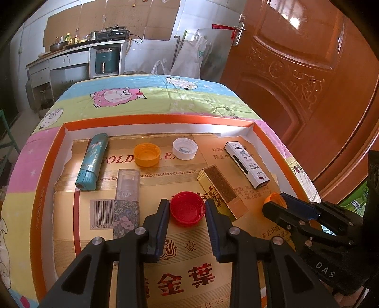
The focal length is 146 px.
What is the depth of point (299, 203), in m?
0.13
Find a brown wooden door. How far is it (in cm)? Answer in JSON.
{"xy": [296, 83], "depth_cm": 38.9}
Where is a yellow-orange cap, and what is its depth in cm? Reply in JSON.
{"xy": [147, 155], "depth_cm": 15.7}
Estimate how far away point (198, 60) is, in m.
1.02
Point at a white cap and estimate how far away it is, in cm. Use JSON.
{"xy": [185, 148], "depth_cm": 17.4}
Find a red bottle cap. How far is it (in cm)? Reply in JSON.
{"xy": [188, 210], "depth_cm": 12.5}
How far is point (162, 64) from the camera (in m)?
0.93
